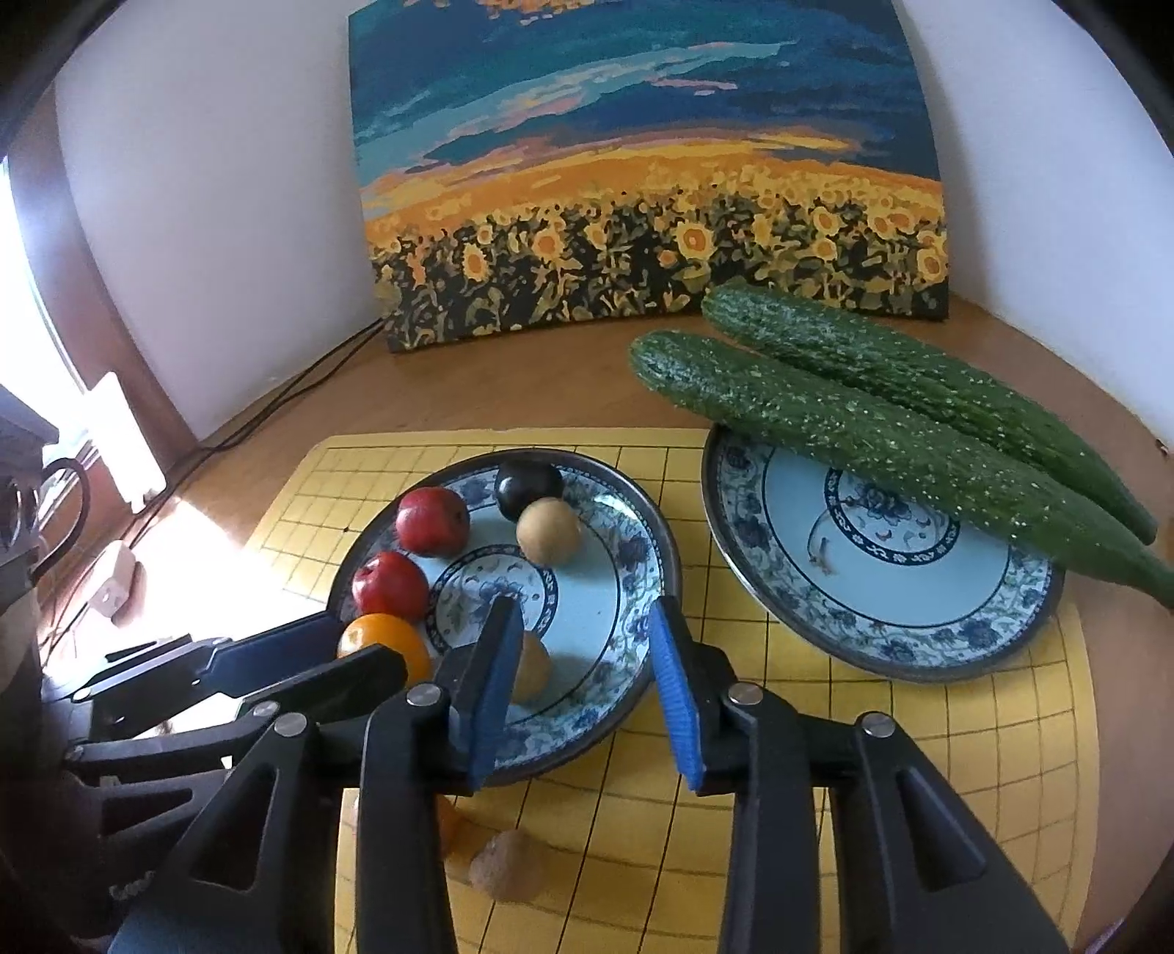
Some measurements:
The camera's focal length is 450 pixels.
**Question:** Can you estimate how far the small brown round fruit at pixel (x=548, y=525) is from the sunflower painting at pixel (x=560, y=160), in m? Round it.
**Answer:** 0.28 meters

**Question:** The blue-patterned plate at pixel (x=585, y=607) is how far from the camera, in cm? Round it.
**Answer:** 16 centimeters

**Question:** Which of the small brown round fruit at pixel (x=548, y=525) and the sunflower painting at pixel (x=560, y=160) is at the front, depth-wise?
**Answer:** the small brown round fruit

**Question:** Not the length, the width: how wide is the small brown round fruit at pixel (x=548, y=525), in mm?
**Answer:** 24 millimeters

